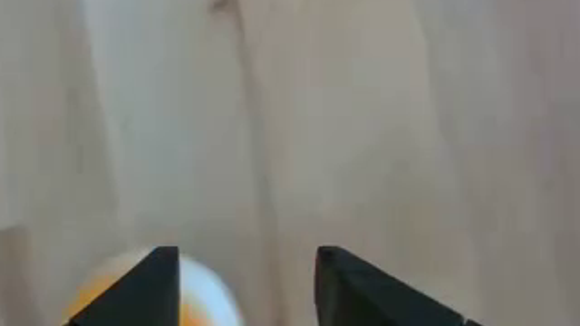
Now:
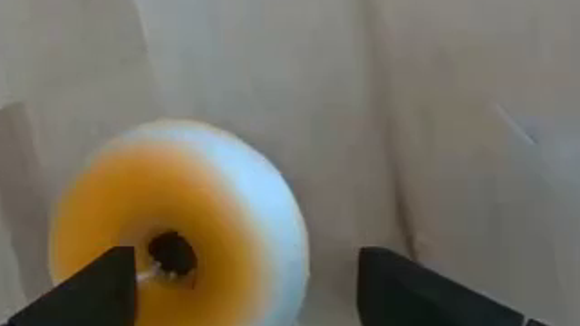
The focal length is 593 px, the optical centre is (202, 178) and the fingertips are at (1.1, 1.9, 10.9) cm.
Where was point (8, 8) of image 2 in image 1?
[23, 160]
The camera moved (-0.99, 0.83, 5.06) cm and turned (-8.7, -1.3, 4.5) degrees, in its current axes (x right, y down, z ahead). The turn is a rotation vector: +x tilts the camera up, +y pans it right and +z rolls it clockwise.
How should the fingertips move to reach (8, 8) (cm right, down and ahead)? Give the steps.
In image 1: (23, 160)
Lens distortion: small
With the camera's turn undone = (23, 160) rotated by (8.7, 1.3, -4.5) degrees = (31, 83)
Parallax in y = 83 - 8 = 75 px
Pixels from centre = 83 - 178 = -95 px
Depth = (focal length × move down - pixels from centre × move ahead) / parallax = (593 × 0.83 - (-95) × 5.06) / 75 = (492.19 - (-480.7)) / 75 = 972.89 / 75 = 13.0 cm
Right of the camera = (x - centre x) × depth / focal length = (8 - 202) × 13.0 / 593 = -4.3 cm
Down from the camera = (y - centre y) × depth / focal length = (8 - 178) × 13.0 / 593 = -3.7 cm
From the fingertips = (right, down, depth) - fingertips = (-4.3, -3.7, 13.0) - (1.1, 1.9, 10.9) = (-5.4, -5.6, 2.1) cm
If I closed now, would that point be between the fingertips? no
